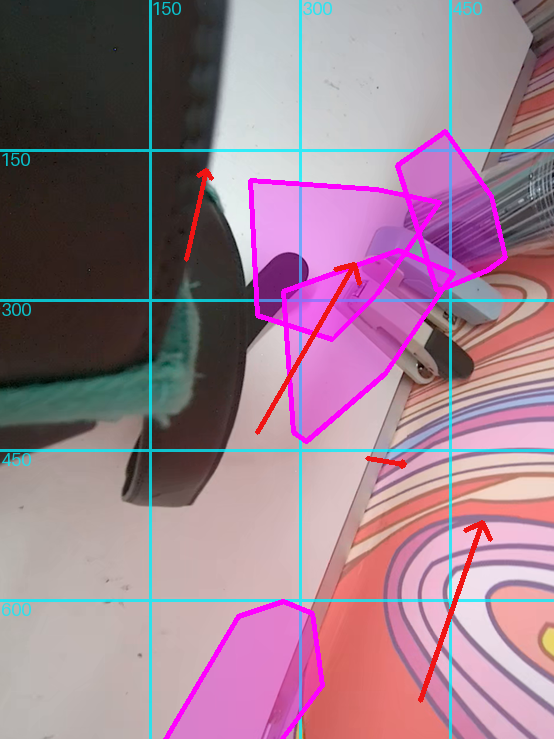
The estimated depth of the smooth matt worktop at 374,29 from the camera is 43.1cm.
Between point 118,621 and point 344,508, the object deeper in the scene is point 344,508.
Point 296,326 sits 38.5cm from the camera.
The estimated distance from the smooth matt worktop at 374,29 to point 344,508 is 50.8cm.
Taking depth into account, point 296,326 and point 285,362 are 3.7cm apart.
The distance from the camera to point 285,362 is 38.0cm.
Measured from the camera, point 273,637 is 37.0cm away.
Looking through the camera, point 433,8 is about 47.2cm away.
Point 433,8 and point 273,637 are 70.8cm apart.
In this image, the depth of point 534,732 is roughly 25.6cm.
